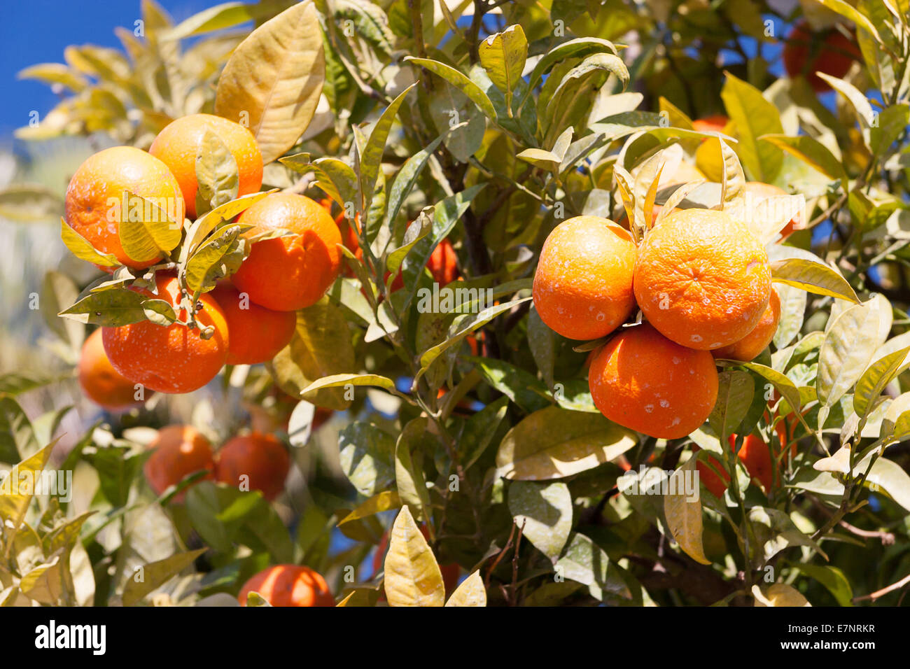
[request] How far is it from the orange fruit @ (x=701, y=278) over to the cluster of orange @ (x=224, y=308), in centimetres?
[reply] Just about 26.3 cm.
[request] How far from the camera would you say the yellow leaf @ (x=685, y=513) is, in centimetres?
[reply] Maybe 62.7 cm.
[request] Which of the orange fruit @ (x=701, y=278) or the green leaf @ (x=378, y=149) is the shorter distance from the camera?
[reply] It's the orange fruit.
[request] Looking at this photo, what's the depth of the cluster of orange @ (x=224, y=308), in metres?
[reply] The cluster of orange @ (x=224, y=308) sits about 0.682 m away.
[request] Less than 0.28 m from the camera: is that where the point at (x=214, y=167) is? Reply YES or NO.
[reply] NO.
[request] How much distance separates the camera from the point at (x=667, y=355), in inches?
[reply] The depth is 23.7 in.
